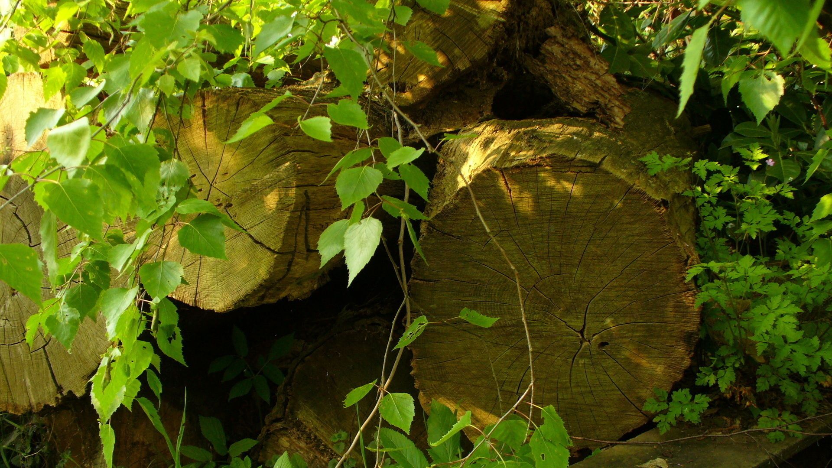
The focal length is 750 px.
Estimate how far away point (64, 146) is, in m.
0.634
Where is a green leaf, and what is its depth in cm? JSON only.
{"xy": [691, 66], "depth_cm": 43.2}
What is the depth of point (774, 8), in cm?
45.4
